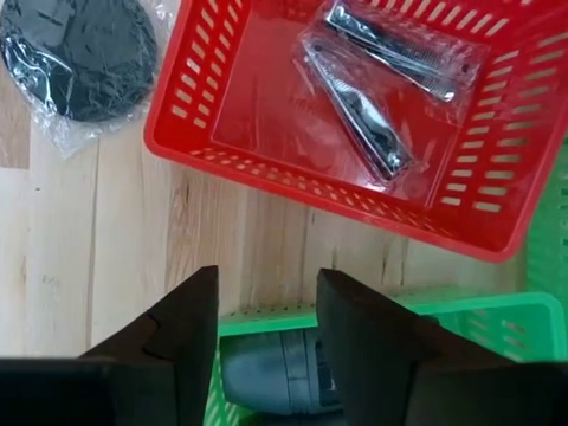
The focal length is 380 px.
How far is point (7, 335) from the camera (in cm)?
23.7
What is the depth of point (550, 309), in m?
0.143
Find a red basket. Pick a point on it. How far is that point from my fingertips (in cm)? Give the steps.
Where the fingertips would meet: at (268, 281), depth ≈ 10.9 cm
Red basket: at (327, 202), depth ≈ 15.3 cm
Forward = object depth − fingertip depth = 15.3 − 10.9 = 4.4 cm
Right of the fingertips ≈ 2.7 cm
Down from the fingertips ≈ -2.4 cm
Straight-line distance = √(forward² + right² + down²) = √(4.4² + 2.7² + (-2.4)²) = 5.7 cm
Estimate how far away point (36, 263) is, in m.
0.231
